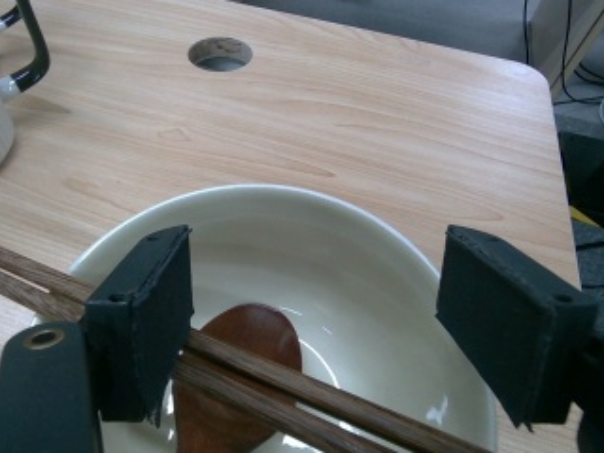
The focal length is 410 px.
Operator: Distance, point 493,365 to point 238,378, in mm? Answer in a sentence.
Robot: From point 493,365 to point 238,378 it is 50 millimeters.
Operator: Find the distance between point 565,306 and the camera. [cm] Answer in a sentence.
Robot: In camera coordinates, point 565,306 has a depth of 6.7 centimeters.
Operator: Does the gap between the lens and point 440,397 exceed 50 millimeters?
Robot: yes
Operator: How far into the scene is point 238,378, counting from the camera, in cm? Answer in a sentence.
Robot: In camera coordinates, point 238,378 has a depth of 8.3 centimeters.
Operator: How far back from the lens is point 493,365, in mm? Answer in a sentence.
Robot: The camera sees point 493,365 at a depth of 81 millimeters.
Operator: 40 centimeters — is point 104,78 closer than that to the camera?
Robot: yes
